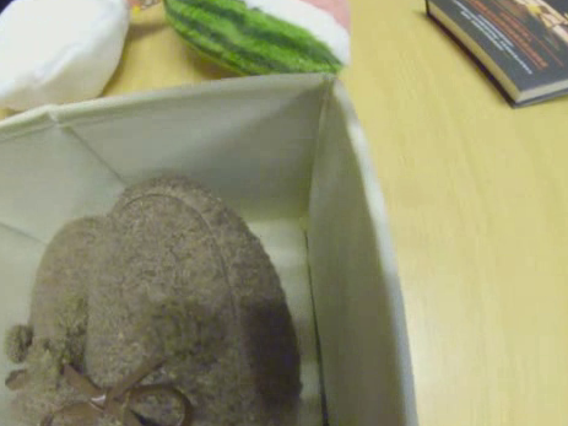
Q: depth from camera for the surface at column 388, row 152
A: Roughly 30.5 cm
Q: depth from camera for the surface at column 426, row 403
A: Roughly 22.0 cm
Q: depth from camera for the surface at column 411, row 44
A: Roughly 37.6 cm
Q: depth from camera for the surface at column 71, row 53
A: Roughly 25.5 cm
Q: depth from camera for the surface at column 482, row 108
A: Roughly 33.8 cm
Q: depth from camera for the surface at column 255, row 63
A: Roughly 26.2 cm
